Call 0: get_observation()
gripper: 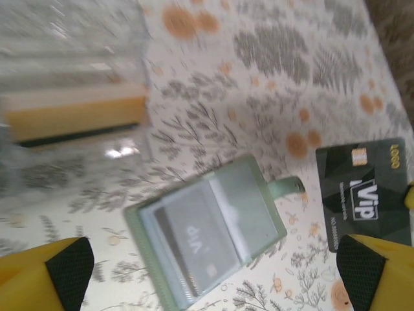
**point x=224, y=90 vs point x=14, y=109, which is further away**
point x=224, y=90

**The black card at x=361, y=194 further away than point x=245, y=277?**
no

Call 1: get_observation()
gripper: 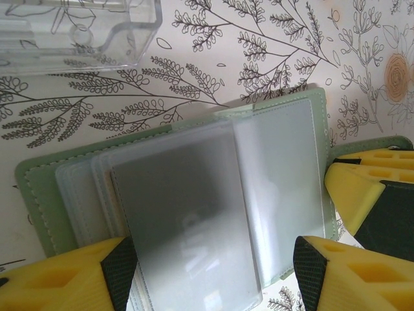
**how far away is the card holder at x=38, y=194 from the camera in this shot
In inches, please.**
3.5 inches

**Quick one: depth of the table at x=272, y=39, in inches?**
5.3 inches

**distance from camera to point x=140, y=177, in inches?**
3.9 inches

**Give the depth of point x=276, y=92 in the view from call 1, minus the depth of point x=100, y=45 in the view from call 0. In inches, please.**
-4.5 inches

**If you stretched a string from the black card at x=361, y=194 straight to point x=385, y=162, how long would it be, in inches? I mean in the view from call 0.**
1.0 inches

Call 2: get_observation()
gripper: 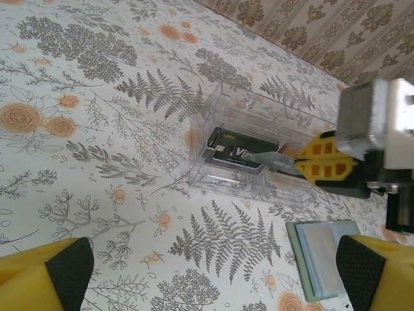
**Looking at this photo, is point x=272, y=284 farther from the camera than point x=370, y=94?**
yes

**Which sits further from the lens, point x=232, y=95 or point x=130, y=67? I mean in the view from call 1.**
point x=232, y=95

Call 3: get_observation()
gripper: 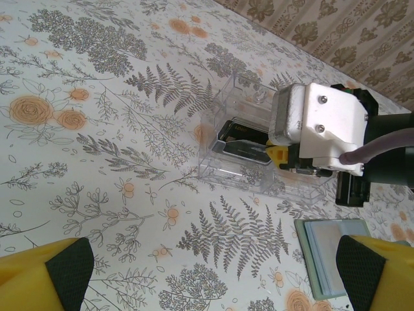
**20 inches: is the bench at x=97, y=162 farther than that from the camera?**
no

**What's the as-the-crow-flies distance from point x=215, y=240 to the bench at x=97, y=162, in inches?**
6.4 inches

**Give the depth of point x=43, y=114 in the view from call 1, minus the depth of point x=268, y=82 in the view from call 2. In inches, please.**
-17.8 inches

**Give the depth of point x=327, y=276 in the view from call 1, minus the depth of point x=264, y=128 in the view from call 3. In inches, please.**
-9.5 inches

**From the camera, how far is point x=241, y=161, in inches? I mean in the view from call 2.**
13.3 inches

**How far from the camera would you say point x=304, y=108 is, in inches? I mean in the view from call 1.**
5.8 inches

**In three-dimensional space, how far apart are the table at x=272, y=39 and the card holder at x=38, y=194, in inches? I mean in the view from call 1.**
5.1 inches

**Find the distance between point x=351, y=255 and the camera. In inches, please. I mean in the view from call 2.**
3.3 inches

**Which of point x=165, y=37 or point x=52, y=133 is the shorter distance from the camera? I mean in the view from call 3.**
point x=52, y=133

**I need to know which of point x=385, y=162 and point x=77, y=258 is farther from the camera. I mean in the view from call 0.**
point x=385, y=162

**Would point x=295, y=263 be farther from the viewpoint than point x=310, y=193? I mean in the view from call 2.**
no

